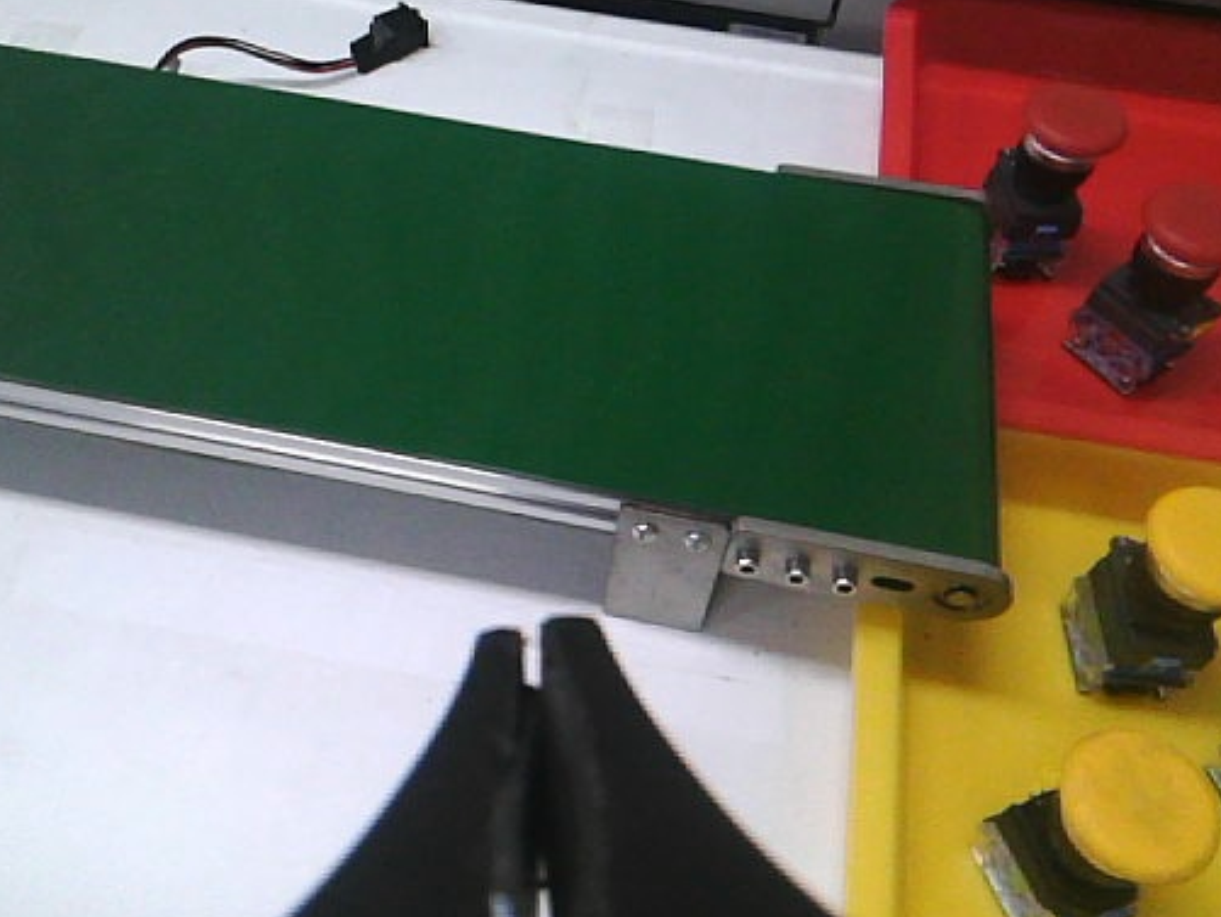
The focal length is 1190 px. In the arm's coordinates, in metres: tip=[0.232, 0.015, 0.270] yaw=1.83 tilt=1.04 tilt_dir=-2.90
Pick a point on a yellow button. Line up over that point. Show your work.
Yellow button: pixel (1137, 806)
Going straight down, the gripper lands: below the image
Offset right in the image ≈ 0.149 m
Offset up in the image ≈ 0.057 m
Image right, in the arm's axes = (cos(yaw), sin(yaw)) = (cos(1.83), sin(1.83)) = (-0.256, 0.967)
Image up, in the arm's axes = (-sin(yaw), cos(yaw)) = (-0.967, -0.256)
Move = offset right × image right + offset up × image up = 0.149 × (-0.256, 0.967) + 0.057 × (-0.967, -0.256) = (-0.093, 0.129) m
Goal = tip + move = (0.232, 0.015) + (-0.093, 0.129) = (0.139, 0.144) m
Length of the move = √((-0.093)² + 0.129²) = 0.159 m
Already lined up (within 0.02 m)? 0.159 ≥ 0.02, so no
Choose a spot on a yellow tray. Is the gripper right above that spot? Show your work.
Yellow tray: pixel (969, 711)
Going straight down, the gripper lands: below the image
Offset right in the image ≈ 0.143 m
Offset up in the image ≈ 0.114 m
Image right, in the arm's axes = (cos(yaw), sin(yaw)) = (cos(1.83), sin(1.83)) = (-0.256, 0.967)
Image up, in the arm's axes = (-sin(yaw), cos(yaw)) = (-0.967, -0.256)
Move = offset right × image right + offset up × image up = 0.143 × (-0.256, 0.967) + 0.114 × (-0.967, -0.256) = (-0.147, 0.109) m
Goal = tip + move = (0.232, 0.015) + (-0.147, 0.109) = (0.085, 0.124) m
Length of the move = √((-0.147)² + 0.109²) = 0.183 m
Lined up (within 0.02 m)? 0.183 ≥ 0.02, so no
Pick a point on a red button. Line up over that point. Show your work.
Red button: pixel (1078, 125)
Going straight down, the gripper lands: below the image
Offset right in the image ≈ 0.203 m
Offset up in the image ≈ 0.305 m
Image right, in the arm's axes = (cos(yaw), sin(yaw)) = (cos(1.83), sin(1.83)) = (-0.256, 0.967)
Image up, in the arm's axes = (-sin(yaw), cos(yaw)) = (-0.967, -0.256)
Move = offset right × image right + offset up × image up = 0.203 × (-0.256, 0.967) + 0.305 × (-0.967, -0.256) = (-0.347, 0.118) m
Goal = tip + move = (0.232, 0.015) + (-0.347, 0.118) = (-0.115, 0.133) m
Length of the move = √((-0.347)² + 0.118²) = 0.367 m
Already lined up (within 0.02 m)? 0.367 ≥ 0.02, so no
